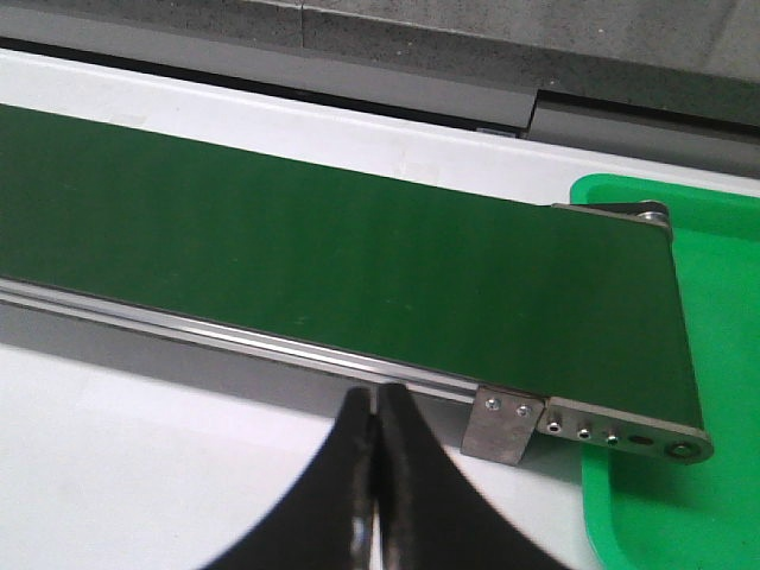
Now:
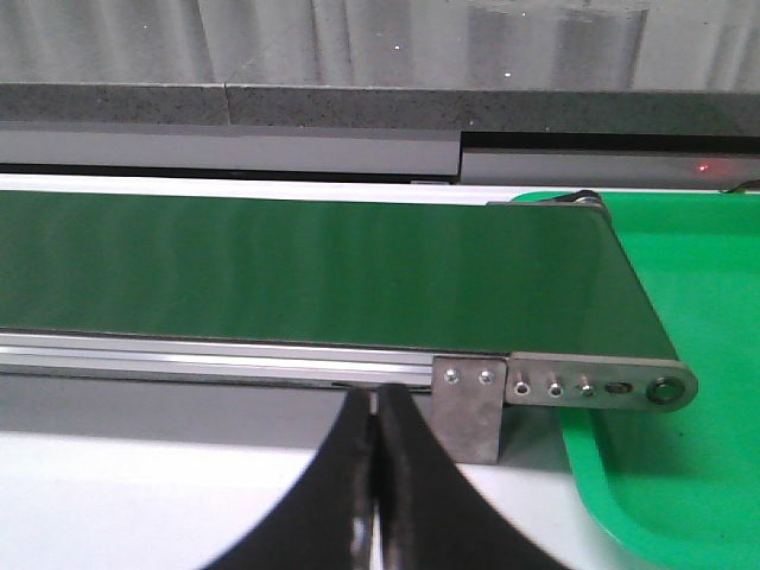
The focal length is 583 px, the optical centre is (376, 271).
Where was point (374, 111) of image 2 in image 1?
[452, 55]
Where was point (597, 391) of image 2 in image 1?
[621, 439]
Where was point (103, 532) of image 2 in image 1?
[183, 476]
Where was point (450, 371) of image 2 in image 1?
[492, 400]
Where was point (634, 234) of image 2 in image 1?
[692, 231]
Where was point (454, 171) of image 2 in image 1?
[523, 124]
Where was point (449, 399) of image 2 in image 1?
[486, 418]
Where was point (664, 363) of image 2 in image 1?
[686, 431]
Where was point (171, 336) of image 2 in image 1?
[249, 329]
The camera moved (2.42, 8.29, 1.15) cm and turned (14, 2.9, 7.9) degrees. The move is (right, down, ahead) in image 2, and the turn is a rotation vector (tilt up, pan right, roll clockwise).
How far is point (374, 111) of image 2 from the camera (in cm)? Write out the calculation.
Match in image 1: (452, 55)
Lens distortion: small
Corrected for the turn = (452, 55) rotated by (-14, -2.9, -7.9) degrees = (400, 201)
Parallax in y = 201 − 111 = 90 px
Pixels from centre = 201 − 271 = -70 px
Depth = (focal length × move down − pixels from centre × move ahead) / parallax = (583 × 8.29 − (-70) × 1.15) / 90 = (4833.07 − (-80.5)) / 90 = 4913.57 / 90 = 54.6 cm
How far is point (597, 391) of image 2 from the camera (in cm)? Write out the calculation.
Match in image 1: (621, 439)
Lens distortion: small
Corrected for the turn = (621, 439) rotated by (-14, -2.9, -7.9) degrees = (642, 564)
Parallax in y = 564 − 391 = 173 px
Pixels from centre = 564 − 271 = 293 px
Depth = (focal length × move down − pixels from centre × move ahead) / parallax = (583 × 8.29 − 293 × 1.15) / 173 = (4833.07 − 336.95) / 173 = 4496.12 / 173 = 26.0 cm
